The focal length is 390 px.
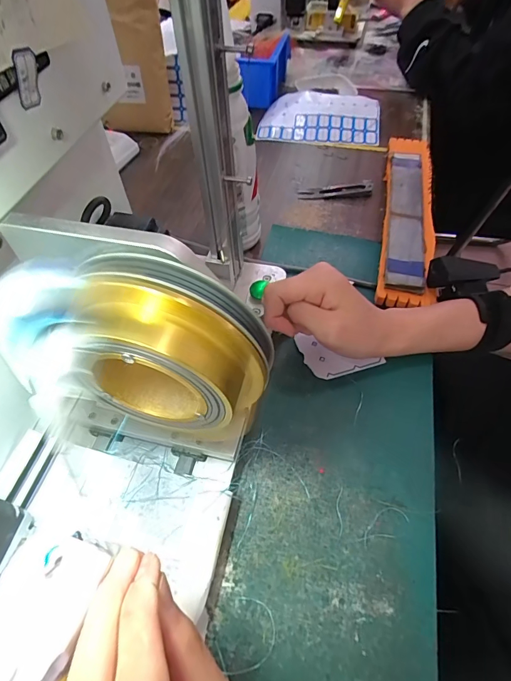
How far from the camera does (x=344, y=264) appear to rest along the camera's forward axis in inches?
18.60

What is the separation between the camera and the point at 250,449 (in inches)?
13.47

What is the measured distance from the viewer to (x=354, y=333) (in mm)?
334

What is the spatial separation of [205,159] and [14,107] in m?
0.134

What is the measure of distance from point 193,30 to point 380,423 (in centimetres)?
32.8

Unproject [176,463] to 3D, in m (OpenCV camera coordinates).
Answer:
(-0.063, 0.099, 0.316)

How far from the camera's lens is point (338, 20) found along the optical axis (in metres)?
0.749

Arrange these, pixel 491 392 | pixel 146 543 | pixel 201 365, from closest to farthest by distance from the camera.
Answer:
pixel 201 365
pixel 146 543
pixel 491 392

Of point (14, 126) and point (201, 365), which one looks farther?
point (14, 126)

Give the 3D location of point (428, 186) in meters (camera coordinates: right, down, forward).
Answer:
(0.234, -0.209, 0.531)

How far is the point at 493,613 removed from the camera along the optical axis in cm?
35.6

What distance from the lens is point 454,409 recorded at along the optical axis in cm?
44.3

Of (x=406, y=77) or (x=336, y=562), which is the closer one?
(x=336, y=562)

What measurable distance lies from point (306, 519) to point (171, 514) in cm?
10.5

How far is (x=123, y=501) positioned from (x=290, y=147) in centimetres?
56.8

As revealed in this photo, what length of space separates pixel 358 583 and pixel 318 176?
0.513 m

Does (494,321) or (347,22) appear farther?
(347,22)

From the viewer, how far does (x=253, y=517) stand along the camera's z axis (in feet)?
1.021

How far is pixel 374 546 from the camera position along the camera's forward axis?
296 millimetres

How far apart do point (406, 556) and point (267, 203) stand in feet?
1.480

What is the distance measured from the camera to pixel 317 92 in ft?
2.226

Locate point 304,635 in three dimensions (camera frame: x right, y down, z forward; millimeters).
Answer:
(33, 200, 267)

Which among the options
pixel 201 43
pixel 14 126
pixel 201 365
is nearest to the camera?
pixel 201 365
